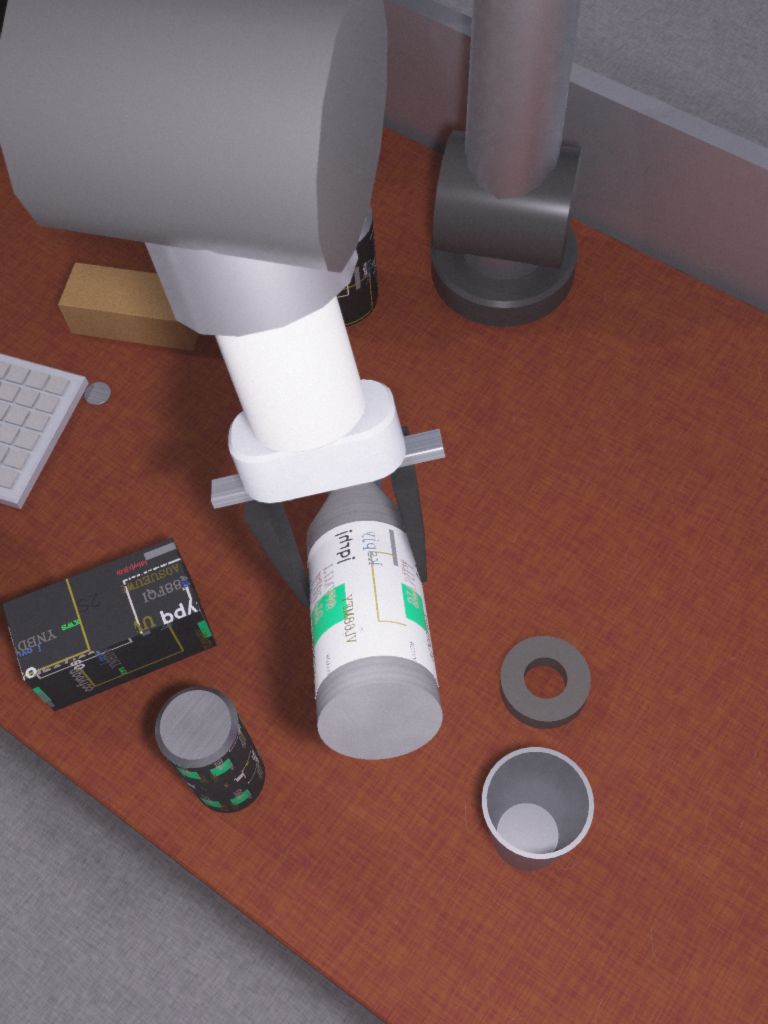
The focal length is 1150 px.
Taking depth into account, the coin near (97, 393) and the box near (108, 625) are 26.1cm apart.
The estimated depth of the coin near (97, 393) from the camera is 100.2cm.
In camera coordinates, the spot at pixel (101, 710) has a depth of 87.3cm.
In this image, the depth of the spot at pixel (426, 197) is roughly 109.0cm.
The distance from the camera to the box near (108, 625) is 82.5cm.
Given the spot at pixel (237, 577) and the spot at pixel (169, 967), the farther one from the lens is the spot at pixel (169, 967).
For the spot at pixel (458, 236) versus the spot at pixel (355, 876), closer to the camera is the spot at pixel (355, 876).
